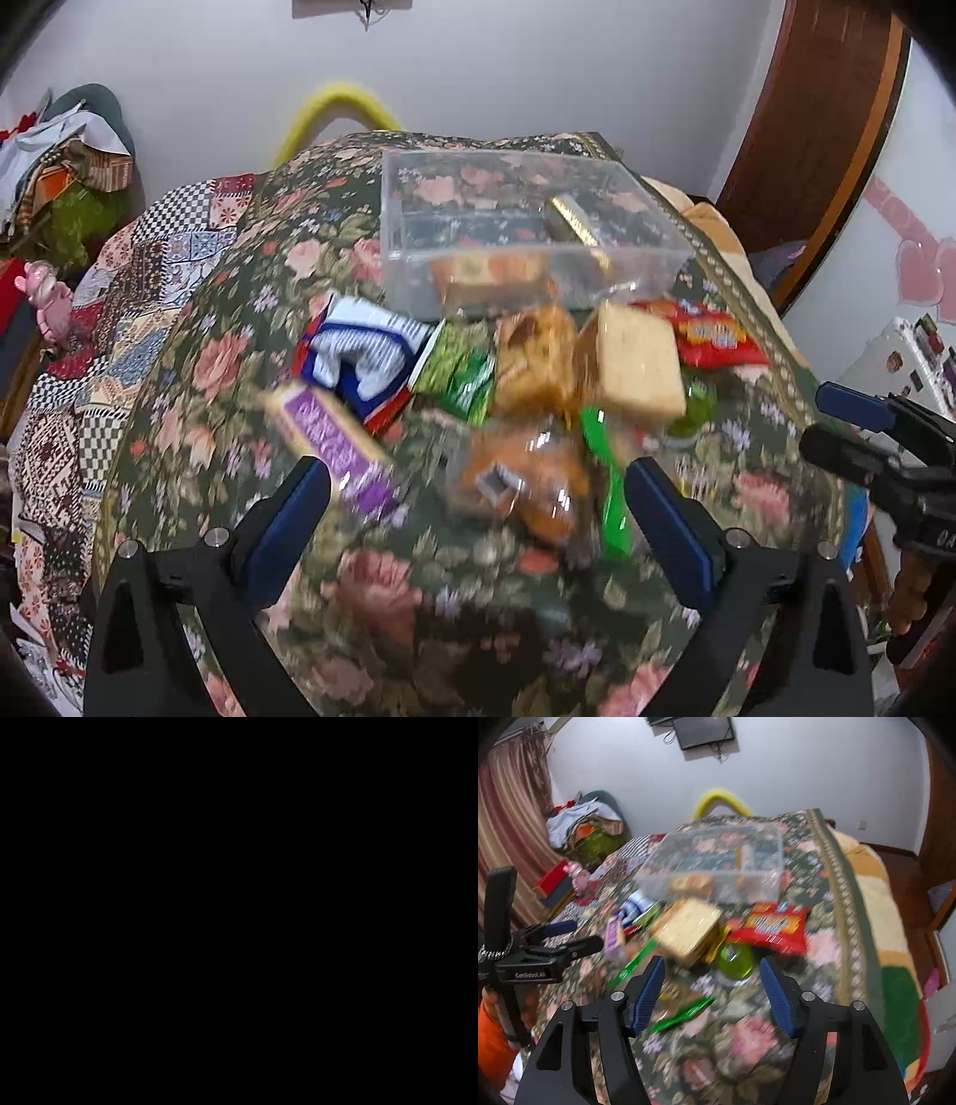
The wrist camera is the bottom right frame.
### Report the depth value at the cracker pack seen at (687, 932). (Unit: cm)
20.6

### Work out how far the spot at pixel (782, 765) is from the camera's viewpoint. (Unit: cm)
91.6

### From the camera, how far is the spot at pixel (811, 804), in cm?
109.3

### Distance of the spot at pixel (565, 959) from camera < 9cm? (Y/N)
N.

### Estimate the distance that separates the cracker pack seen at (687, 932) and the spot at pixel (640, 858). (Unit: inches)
33.9

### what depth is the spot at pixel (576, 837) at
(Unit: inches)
42.8

